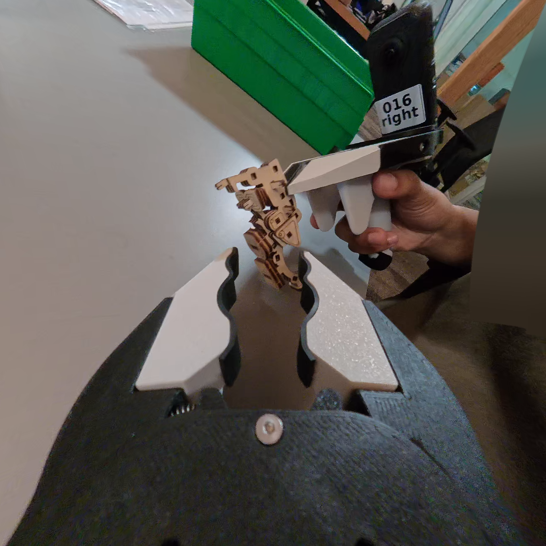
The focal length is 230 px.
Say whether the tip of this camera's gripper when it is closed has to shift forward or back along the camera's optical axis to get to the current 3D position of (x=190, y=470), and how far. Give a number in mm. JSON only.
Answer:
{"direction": "back", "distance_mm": 108}

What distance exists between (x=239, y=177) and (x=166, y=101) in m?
0.23

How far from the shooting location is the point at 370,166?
0.15 metres

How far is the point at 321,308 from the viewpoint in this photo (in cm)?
8.9

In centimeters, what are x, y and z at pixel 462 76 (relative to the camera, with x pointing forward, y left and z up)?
(190.0, -157.5, 163.1)

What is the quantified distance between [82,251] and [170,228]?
0.06 m

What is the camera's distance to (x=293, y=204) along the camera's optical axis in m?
0.14

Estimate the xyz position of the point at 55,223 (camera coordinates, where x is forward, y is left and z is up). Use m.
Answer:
(0.146, 0.139, 0.031)

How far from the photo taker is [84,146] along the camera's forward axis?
7.17 inches

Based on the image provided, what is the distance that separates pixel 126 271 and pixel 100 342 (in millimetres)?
47

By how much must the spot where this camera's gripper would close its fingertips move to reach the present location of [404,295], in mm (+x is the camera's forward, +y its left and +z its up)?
(249, -231, -55)

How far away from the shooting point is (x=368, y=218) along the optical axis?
0.18m

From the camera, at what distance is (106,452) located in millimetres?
50

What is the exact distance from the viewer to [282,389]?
0.536ft

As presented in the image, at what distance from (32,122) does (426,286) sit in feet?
1.66

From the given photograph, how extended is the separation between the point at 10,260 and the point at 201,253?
0.345ft

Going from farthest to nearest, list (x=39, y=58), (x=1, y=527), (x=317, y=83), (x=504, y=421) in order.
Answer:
(x=317, y=83) → (x=39, y=58) → (x=504, y=421) → (x=1, y=527)

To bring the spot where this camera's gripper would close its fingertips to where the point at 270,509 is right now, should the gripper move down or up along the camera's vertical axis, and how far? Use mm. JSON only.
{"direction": "down", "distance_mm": 55}

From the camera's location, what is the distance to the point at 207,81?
325 mm

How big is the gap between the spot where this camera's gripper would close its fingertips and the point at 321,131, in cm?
30.0

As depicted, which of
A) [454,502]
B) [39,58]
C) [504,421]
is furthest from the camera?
[39,58]

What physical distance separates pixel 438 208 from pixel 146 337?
0.25 meters

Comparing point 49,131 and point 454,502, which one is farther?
point 49,131

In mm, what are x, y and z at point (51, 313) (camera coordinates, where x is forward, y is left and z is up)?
(124, 120, -22)

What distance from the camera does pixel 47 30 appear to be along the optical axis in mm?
224

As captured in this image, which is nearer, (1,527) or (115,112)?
(1,527)

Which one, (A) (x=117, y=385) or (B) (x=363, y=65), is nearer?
(A) (x=117, y=385)
